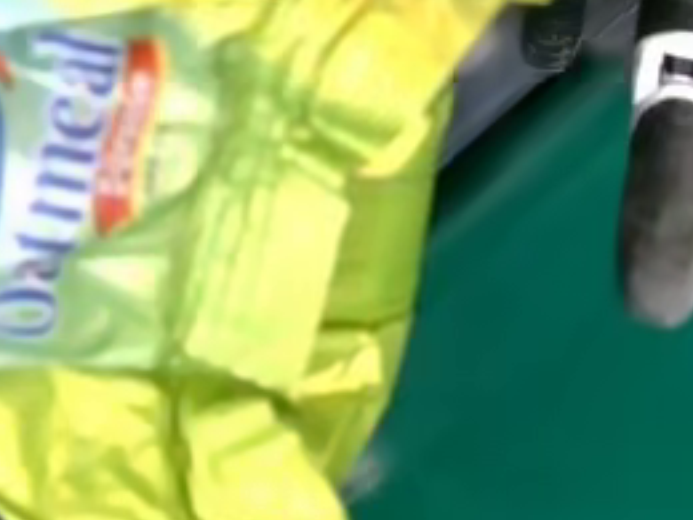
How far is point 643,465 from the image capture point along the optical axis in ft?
0.510

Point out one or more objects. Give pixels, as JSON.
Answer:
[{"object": "biscuit packet", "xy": [110, 209]}]

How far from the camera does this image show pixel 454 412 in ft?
0.675

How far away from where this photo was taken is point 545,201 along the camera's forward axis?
233 mm

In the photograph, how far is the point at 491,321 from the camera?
218 millimetres

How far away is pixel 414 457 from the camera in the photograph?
206 millimetres

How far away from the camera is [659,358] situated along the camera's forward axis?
169 millimetres
